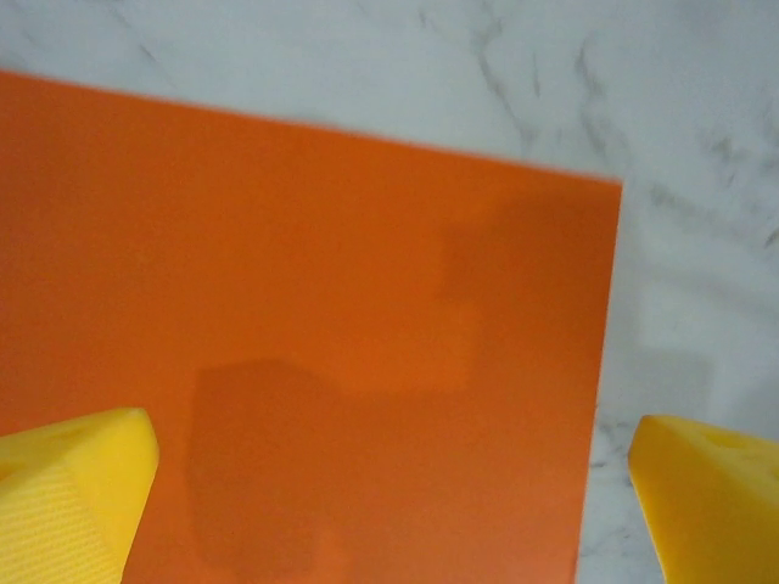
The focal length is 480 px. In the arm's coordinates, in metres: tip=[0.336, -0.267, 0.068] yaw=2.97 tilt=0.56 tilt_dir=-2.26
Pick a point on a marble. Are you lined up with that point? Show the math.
Marble: at (653, 94)
Spot straight below the gripper: (343, 382)
Gap right in the picture ≈ 0.107 m
Gap up in the picture ≈ 0.097 m
Picture right, in the arm's axes = (cos(yaw), sin(yaw)) = (cos(2.97), sin(2.97)) = (-0.985, 0.171)
Picture up, in the arm's axes = (-sin(yaw), cos(yaw)) = (-0.171, -0.985)
Move = gap right · picture right + gap up · picture up = 0.107 · (-0.985, 0.171) + 0.097 · (-0.171, -0.985) = (-0.122, -0.077) m
New position = tip + move = (0.336, -0.267) + (-0.122, -0.077) = (0.214, -0.344) m
Length of the move = √((-0.122)² + (-0.077)²) = 0.144 m
Lined up (within 0.02 m)? 0.144 ≥ 0.02, so no
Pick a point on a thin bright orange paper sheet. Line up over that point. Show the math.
Thin bright orange paper sheet: at (349, 325)
Spot straight below the gripper: (343, 382)
Gap right in the picture ≈ 0.002 m
Gap up in the picture ≈ 0.018 m
Picture right, in the arm's axes = (cos(yaw), sin(yaw)) = (cos(2.97), sin(2.97)) = (-0.985, 0.171)
Picture up, in the arm's axes = (-sin(yaw), cos(yaw)) = (-0.171, -0.985)
Move = gap right · picture right + gap up · picture up = 0.002 · (-0.985, 0.171) + 0.018 · (-0.171, -0.985) = (-0.005, -0.017) m
New position = tip + move = (0.336, -0.267) + (-0.005, -0.017) = (0.331, -0.284) m
Length of the move = √((-0.005)² + (-0.017)²) = 0.018 m
Lined up before moving (within 0.02 m)? 0.018 < 0.02, so yes
